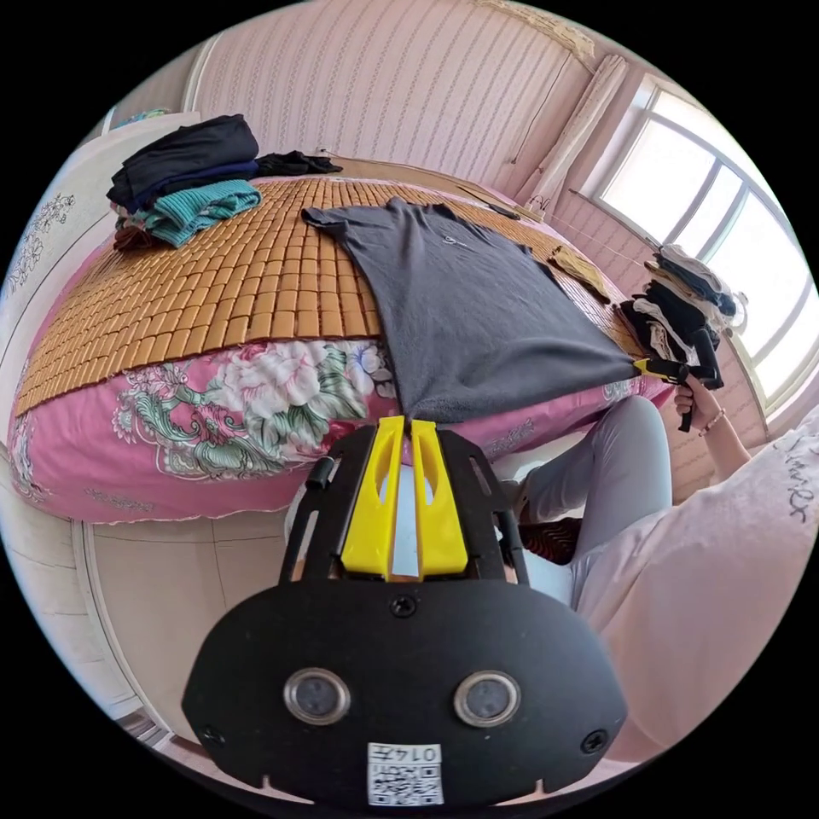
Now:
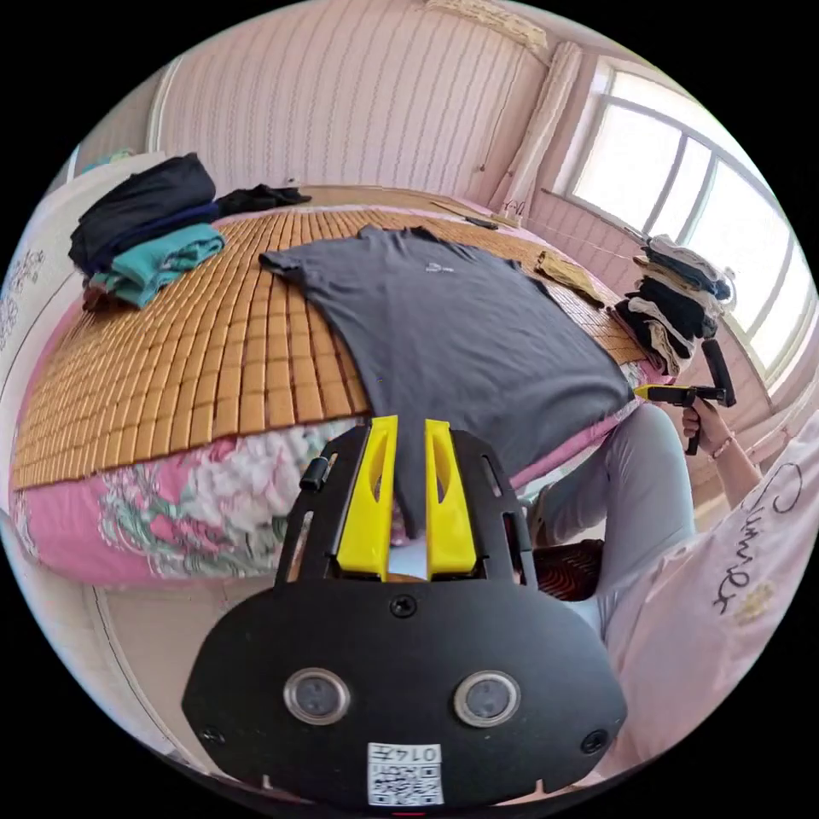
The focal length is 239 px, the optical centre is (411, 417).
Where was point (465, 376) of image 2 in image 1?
[466, 324]
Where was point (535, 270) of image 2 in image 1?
[547, 260]
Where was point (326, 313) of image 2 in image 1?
[355, 260]
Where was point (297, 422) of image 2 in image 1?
[320, 336]
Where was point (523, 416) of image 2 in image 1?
[513, 365]
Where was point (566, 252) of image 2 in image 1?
[584, 252]
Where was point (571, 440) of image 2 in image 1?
[556, 399]
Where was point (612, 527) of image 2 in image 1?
[592, 502]
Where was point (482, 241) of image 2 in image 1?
[500, 227]
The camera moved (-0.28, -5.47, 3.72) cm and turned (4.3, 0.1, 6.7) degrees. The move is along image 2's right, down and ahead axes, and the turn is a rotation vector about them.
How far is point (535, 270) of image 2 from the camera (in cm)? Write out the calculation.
Same point in image 1: (547, 260)
Lens distortion: too large to triangulate
Depth by eye ≈ 57.5 cm
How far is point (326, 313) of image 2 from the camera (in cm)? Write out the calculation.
Same point in image 1: (355, 260)
Lens distortion: too large to triangulate
Depth by eye ≈ 25.5 cm
